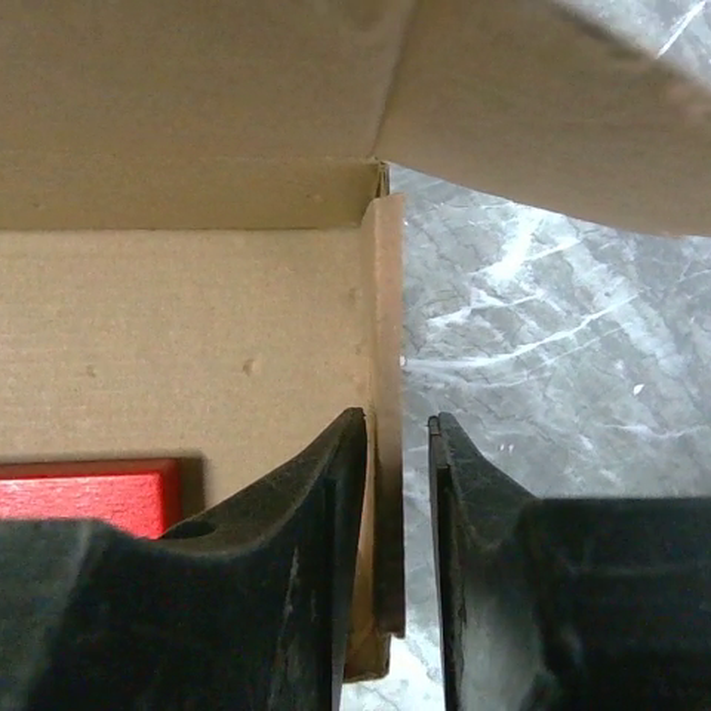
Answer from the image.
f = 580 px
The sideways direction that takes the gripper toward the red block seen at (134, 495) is left.
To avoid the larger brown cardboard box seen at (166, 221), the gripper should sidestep right.
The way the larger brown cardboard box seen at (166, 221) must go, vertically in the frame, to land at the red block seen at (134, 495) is down.
